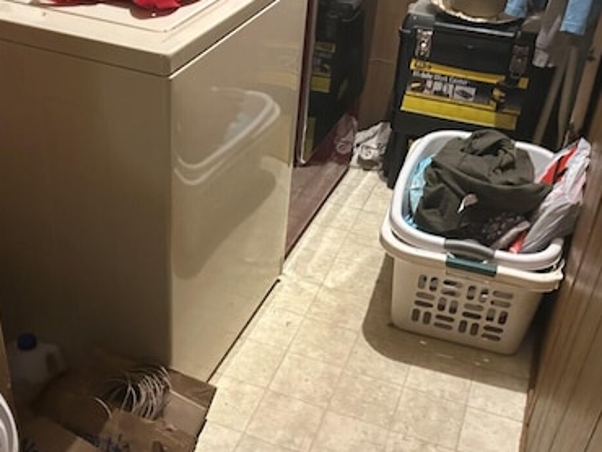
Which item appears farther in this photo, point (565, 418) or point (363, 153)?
point (363, 153)

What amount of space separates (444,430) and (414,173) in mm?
724

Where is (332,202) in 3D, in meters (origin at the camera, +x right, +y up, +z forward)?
(0.11, 0.08, 2.74)

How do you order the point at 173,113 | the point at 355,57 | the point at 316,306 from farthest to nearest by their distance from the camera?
1. the point at 355,57
2. the point at 316,306
3. the point at 173,113

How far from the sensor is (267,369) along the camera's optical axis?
2.01 meters

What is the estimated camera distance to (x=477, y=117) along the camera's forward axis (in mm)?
2570

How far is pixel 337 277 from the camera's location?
7.81ft

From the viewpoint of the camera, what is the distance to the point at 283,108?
6.24 ft

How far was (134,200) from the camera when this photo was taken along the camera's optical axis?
1.48 metres

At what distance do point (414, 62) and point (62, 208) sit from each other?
141cm

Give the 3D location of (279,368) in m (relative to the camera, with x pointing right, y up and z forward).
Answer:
(-0.06, -0.37, 2.02)

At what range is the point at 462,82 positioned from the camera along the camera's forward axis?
100 inches

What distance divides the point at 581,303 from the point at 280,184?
0.84 metres

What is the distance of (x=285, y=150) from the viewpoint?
6.66ft

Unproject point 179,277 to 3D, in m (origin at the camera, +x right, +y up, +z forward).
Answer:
(-0.25, -0.11, 1.60)

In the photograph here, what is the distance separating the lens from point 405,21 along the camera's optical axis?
8.37 feet

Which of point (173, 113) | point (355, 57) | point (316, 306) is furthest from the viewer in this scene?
point (355, 57)

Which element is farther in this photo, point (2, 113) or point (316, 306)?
point (316, 306)

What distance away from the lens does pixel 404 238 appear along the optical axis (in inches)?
78.8

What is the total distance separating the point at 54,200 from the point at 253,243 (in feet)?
1.89

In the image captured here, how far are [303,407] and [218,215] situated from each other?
0.55 meters

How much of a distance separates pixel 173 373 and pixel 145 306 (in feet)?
0.50

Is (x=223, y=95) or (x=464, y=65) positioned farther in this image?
(x=464, y=65)
